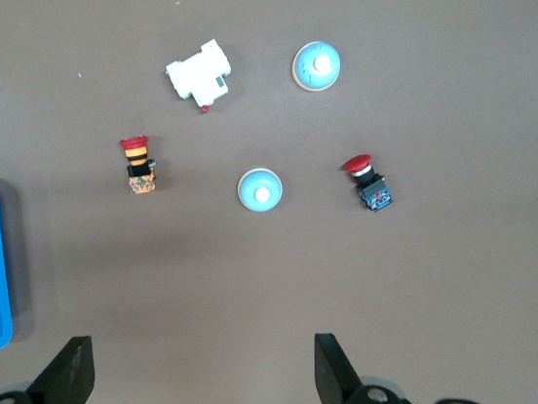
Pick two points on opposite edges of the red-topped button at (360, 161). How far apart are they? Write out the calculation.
Real size: about 3.7 cm
Opposite edges: (346, 169), (370, 157)
Apparent size = sqrt((370 - 346)^2 + (169 - 157)^2) = 27 px
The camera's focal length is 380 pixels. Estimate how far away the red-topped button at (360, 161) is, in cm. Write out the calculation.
Distance from the camera = focal length * real size / apparent size = 380 * 3.7 / 27 = 52.1 cm
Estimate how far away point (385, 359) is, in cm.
61.0
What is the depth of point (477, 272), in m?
0.58
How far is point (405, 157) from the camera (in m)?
0.55
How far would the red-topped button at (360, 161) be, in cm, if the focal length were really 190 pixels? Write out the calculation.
Distance from the camera = focal length * real size / apparent size = 190 * 3.7 / 27 = 26.0 cm
